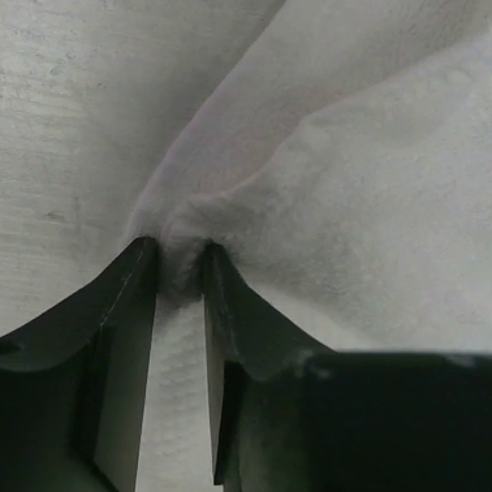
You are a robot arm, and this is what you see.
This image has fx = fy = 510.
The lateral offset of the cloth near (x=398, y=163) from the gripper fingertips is 6 cm right.
